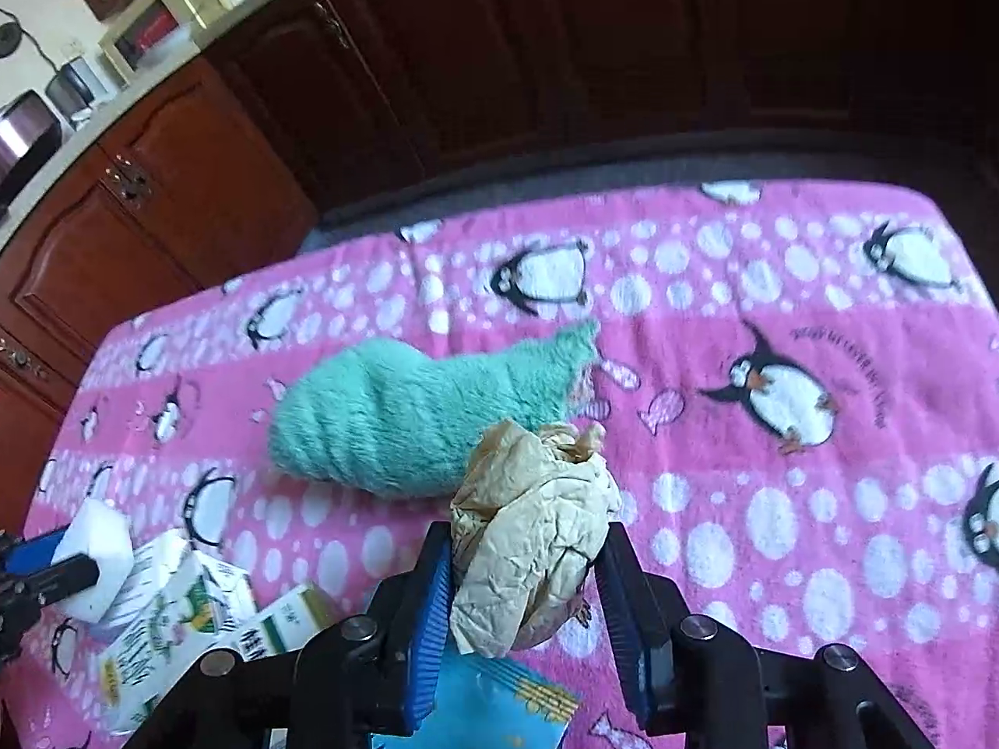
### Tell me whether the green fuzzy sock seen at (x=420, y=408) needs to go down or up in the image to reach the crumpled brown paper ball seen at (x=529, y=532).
Down.

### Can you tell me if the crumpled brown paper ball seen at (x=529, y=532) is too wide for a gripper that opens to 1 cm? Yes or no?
Yes.

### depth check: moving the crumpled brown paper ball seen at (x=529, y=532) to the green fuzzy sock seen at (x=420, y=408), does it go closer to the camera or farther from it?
Farther.

